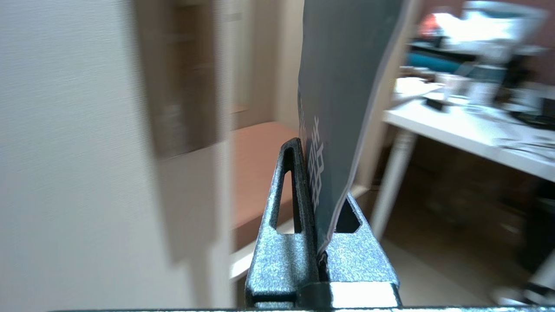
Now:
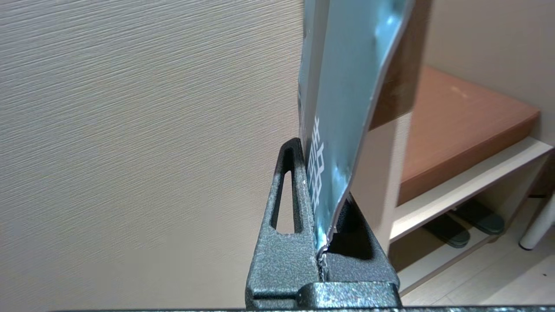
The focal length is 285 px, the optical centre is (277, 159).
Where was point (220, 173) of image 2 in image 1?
[58, 182]
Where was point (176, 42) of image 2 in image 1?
[23, 77]
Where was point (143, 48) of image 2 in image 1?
out of view
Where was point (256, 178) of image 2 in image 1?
[93, 189]
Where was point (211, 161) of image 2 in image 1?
[49, 171]
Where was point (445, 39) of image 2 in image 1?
[295, 107]
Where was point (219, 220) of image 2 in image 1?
[54, 226]
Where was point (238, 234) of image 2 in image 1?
[74, 241]
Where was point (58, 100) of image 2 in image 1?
out of view
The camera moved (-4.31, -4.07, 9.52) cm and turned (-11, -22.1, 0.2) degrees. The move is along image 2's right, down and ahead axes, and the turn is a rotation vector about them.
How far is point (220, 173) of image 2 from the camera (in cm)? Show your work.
Match in image 1: (58, 182)
Lens distortion: small
Without the rotation = (58, 182) rotated by (11, 22.1, -0.2) degrees = (198, 128)
Shift in y = 128 - 173 = -45 px
Pixels from centre = 128 - 159 = -31 px
Depth = (focal length * move down - pixels from centre * move ahead) / shift = (285 * (-4.07) - (-31) * 9.52) / (-45) = (-1159.95 - (-295.12)) / (-45) = -864.83 / (-45) = 19.2 cm
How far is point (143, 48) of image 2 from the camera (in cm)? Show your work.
Match in image 1: out of view, so can't triangulate
Estimated depth ≈ 13.2 cm
